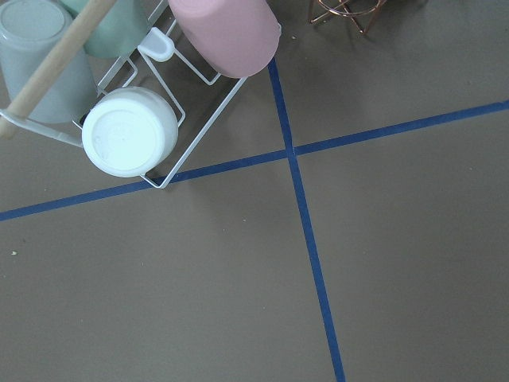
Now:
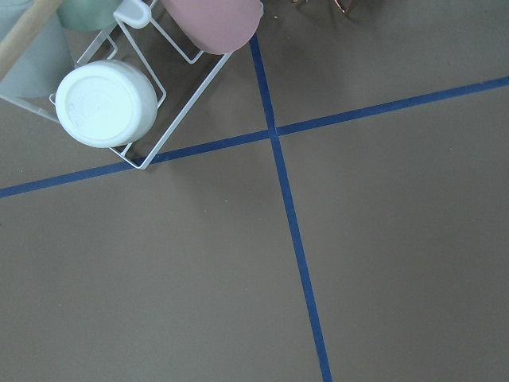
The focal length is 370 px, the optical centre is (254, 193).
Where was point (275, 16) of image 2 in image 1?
[293, 36]
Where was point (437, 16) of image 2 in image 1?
[456, 34]
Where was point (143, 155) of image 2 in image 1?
[163, 175]
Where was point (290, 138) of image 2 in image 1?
[308, 157]
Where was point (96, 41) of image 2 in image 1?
[117, 63]
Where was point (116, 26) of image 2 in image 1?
[136, 48]
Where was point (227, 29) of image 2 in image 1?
[247, 56]
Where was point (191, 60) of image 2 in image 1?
[209, 82]
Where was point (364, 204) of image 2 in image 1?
[382, 224]
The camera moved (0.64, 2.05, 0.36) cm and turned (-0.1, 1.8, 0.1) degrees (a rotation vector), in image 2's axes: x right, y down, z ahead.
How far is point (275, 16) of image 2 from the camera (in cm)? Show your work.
Same point in image 1: (293, 36)
Lens distortion: small
Corrected for the turn = (293, 36) rotated by (0.1, -1.8, -0.1) degrees = (281, 36)
Disparity in y = 36 - 16 = 20 px
Pixels from centre = 36 - 193 = -157 px
Depth = (focal length * move down - pixels from centre * move ahead) / disparity = (370 * 2.05 - (-157) * 0.36) / 20 = (758.5 - (-56.52)) / 20 = 815.02 / 20 = 40.8 cm
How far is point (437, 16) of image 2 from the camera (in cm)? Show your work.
Same point in image 1: (456, 34)
Lens distortion: small
Corrected for the turn = (456, 34) rotated by (0.1, -1.8, -0.1) degrees = (441, 36)
Disparity in y = 36 - 16 = 20 px
Pixels from centre = 36 - 193 = -157 px
Depth = (focal length * move down - pixels from centre * move ahead) / disparity = (370 * 2.05 - (-157) * 0.36) / 20 = (758.5 - (-56.52)) / 20 = 815.02 / 20 = 40.8 cm
